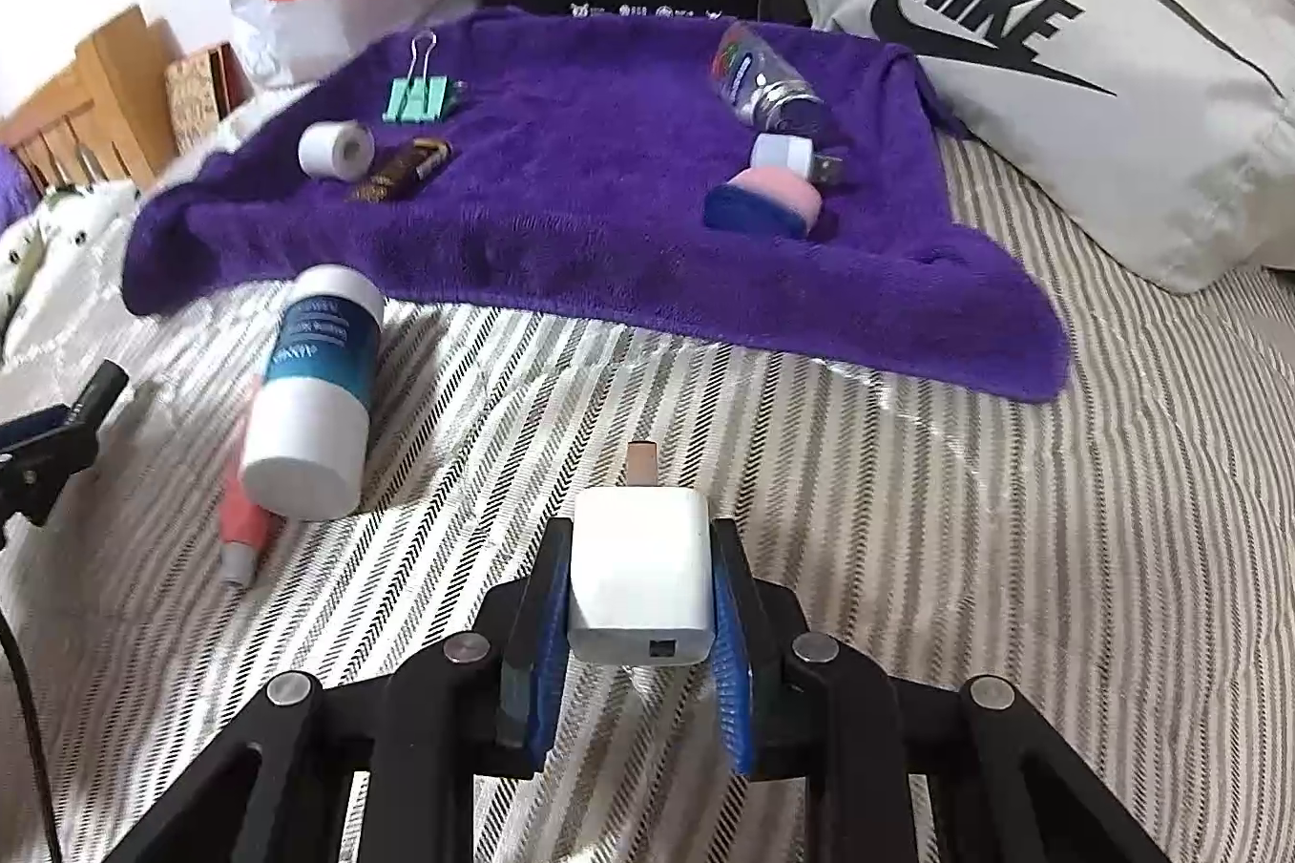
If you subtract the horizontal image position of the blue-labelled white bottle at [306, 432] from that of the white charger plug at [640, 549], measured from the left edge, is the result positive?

Yes.

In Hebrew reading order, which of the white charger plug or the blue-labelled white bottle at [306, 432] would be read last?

The blue-labelled white bottle.

